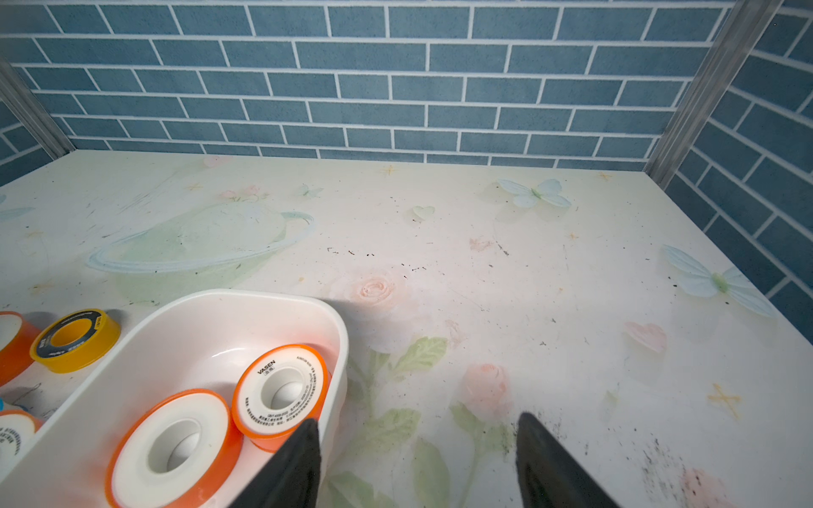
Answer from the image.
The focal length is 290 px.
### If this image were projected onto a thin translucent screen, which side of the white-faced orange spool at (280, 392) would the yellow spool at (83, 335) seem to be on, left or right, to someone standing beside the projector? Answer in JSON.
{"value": "left"}

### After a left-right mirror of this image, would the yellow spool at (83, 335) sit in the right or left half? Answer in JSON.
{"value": "right"}

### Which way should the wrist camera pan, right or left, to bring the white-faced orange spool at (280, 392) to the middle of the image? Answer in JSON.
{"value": "left"}

